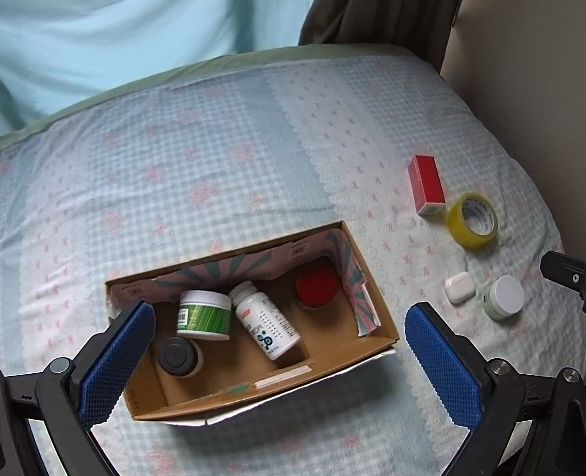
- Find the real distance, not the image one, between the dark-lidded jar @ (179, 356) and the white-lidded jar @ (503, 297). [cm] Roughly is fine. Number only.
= 49
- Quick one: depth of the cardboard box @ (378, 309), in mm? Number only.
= 332
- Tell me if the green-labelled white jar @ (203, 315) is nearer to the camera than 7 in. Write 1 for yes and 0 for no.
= 0
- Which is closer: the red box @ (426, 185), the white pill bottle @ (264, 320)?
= white pill bottle
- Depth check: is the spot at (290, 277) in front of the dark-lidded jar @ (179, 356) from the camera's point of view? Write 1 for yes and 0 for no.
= 0
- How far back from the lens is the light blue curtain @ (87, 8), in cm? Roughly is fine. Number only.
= 49
